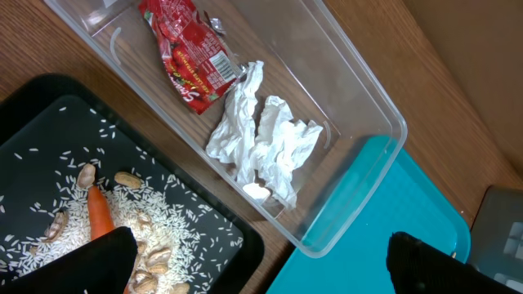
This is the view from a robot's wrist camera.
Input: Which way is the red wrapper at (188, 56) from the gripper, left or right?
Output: left
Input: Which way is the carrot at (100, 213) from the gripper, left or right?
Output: left
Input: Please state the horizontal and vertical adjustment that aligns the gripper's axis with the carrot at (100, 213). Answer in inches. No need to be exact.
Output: left: 6; down: 4
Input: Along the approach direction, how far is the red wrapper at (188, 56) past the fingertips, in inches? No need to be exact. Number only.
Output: 9
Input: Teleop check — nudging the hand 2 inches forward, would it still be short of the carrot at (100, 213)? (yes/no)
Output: Yes.
